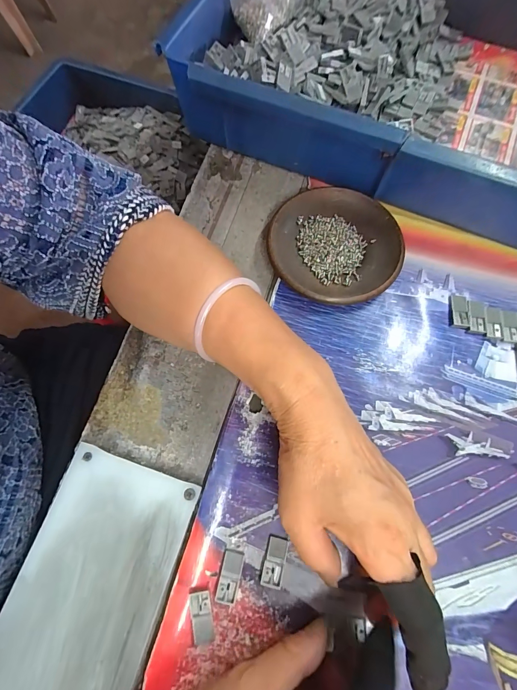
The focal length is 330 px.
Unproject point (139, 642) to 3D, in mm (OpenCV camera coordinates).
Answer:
(-73, 183, 202)

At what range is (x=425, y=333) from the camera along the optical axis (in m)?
0.27

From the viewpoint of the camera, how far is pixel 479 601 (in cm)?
21.4

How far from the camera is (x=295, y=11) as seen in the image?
1.087ft

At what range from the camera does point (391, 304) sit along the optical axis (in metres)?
0.28

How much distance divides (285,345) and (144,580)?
0.577 feet

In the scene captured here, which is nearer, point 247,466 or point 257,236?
point 247,466

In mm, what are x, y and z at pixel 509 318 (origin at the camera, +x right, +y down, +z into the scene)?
(208, -22, 272)

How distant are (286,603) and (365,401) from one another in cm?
14.6

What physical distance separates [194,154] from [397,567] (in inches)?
21.58

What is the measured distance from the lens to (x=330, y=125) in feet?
0.81

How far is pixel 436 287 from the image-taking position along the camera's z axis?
11.23 inches

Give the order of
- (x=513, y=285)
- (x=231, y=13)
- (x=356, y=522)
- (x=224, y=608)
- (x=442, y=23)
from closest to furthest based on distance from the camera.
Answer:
(x=356, y=522), (x=224, y=608), (x=513, y=285), (x=231, y=13), (x=442, y=23)

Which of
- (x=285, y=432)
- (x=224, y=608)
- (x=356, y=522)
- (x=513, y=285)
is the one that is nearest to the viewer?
(x=356, y=522)

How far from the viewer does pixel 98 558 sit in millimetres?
216

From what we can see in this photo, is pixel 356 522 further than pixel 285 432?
No

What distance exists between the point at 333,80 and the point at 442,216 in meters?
0.17

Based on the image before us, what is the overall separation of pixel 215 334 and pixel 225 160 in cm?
21.7

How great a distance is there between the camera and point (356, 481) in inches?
6.88

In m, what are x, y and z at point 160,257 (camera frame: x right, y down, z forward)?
(-0.068, -0.061, 0.227)

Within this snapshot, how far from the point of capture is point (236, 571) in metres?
0.21

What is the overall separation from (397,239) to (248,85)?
0.562 feet

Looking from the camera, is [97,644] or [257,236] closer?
[97,644]
